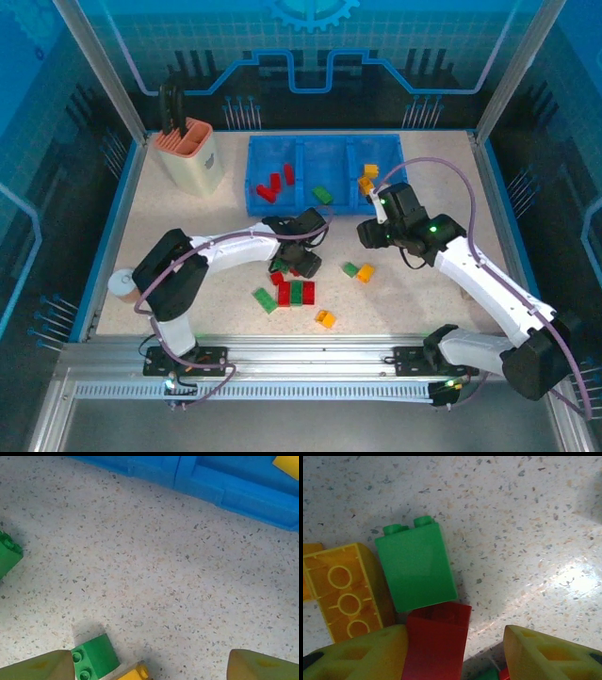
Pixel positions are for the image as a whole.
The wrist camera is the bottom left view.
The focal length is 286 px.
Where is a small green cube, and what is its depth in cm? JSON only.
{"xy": [94, 659], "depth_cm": 23.2}
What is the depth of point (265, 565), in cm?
27.0
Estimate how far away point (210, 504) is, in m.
0.284
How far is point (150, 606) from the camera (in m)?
0.266
